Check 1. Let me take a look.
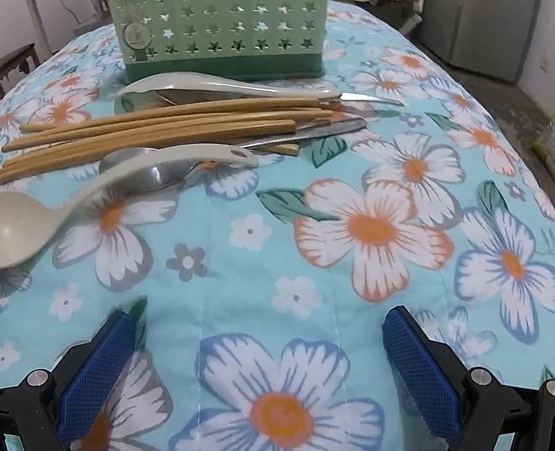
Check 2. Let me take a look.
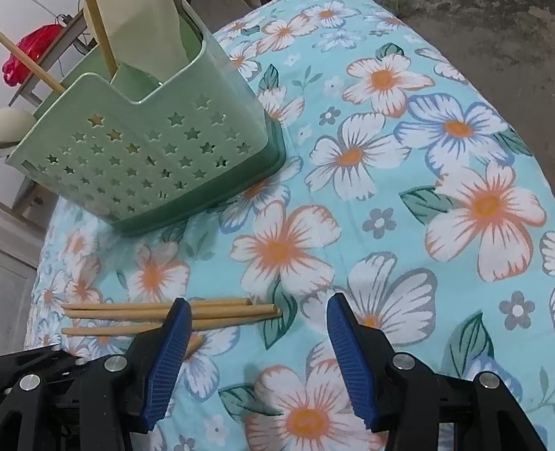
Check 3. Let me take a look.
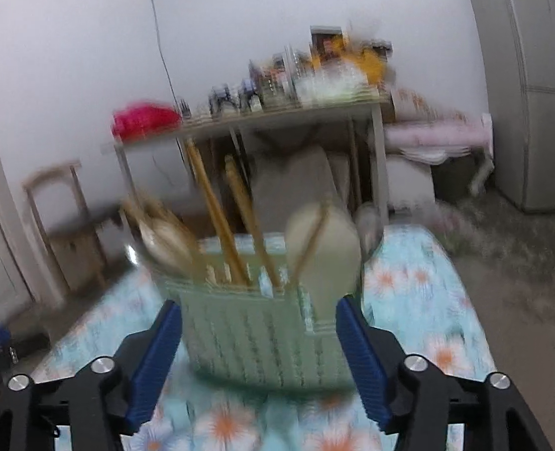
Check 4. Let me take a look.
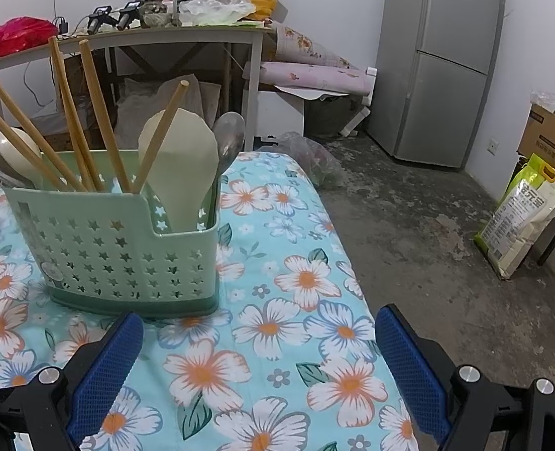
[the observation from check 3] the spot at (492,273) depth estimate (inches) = 43
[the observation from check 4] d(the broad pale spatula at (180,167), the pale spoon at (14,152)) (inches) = 5
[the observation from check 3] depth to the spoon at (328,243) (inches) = 10
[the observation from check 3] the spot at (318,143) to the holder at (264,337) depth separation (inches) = 67
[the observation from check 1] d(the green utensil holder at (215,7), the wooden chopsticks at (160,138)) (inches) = 5
